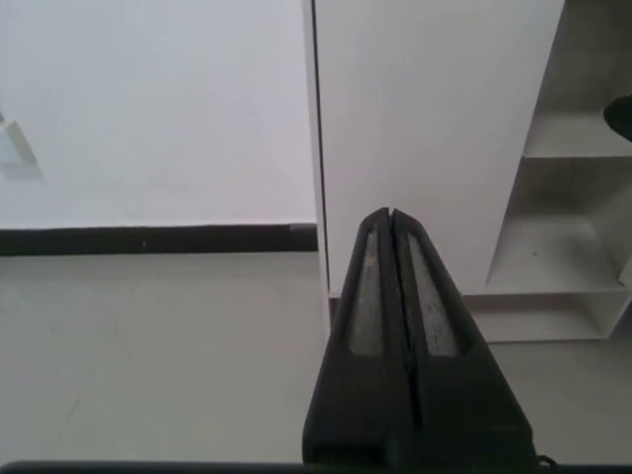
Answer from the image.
Point (65,187) vs the cabinet @ (436,132): is the first one farther from the camera?
Yep

Checking: how far is point (152,428) from my camera right now, in inches?
22.1

Compute the depth difference, point (20,177) minus point (191,77). [inches]
3.9

I'm checking: point (146,112) further than 40 inches from the camera?
Nope

In the actual world, point (20,177) is how far from the cabinet @ (436,132), in inches?
25.2

What's the distance from my viewpoint to point (174,128), in inches?
25.4

How far from the camera would you say point (599,98) is, in inches?
22.2

